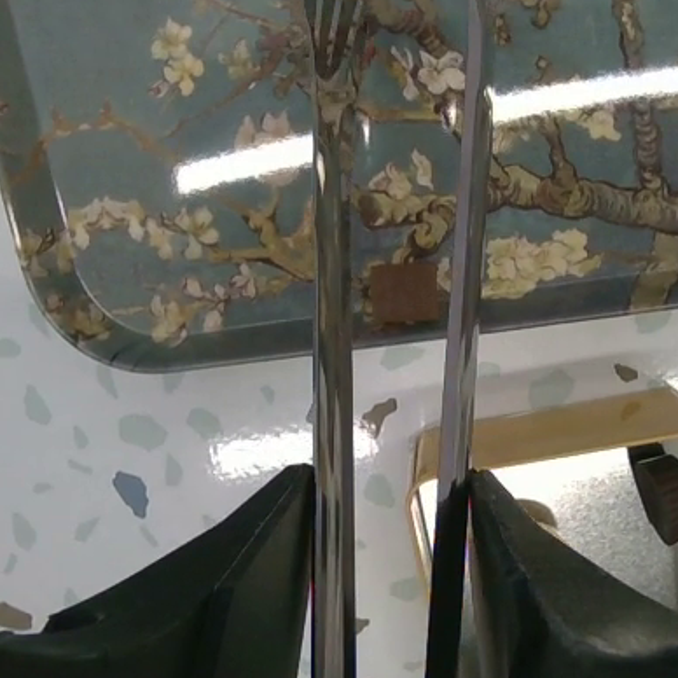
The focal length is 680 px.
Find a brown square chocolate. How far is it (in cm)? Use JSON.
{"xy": [404, 294], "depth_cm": 24.1}
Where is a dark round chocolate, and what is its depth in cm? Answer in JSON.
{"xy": [663, 488], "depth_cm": 25.7}
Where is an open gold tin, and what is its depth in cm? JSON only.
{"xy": [556, 441], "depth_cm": 24.2}
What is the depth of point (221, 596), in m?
0.080
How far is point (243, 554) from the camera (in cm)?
9.3
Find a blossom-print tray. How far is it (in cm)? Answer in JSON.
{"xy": [119, 152], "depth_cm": 24.8}
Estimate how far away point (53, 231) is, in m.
0.251
